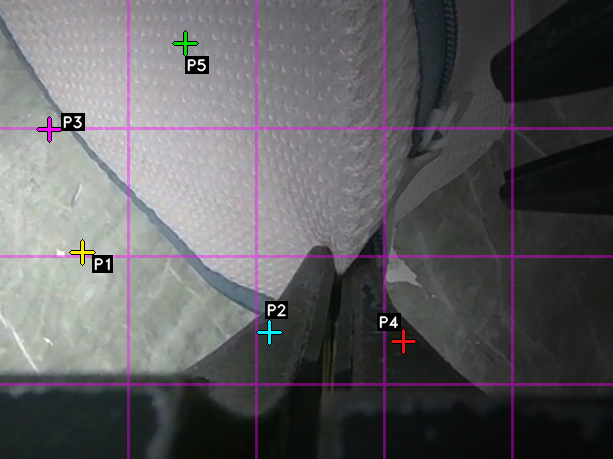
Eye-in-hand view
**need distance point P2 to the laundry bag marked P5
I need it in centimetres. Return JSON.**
{"result_cm": 8}

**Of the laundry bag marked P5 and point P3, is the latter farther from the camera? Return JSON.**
{"result": true}

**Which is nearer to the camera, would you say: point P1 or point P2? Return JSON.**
{"result": "point P2"}

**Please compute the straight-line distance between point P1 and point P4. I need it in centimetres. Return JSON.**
{"result_cm": 23}

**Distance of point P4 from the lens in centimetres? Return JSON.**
{"result_cm": 9}

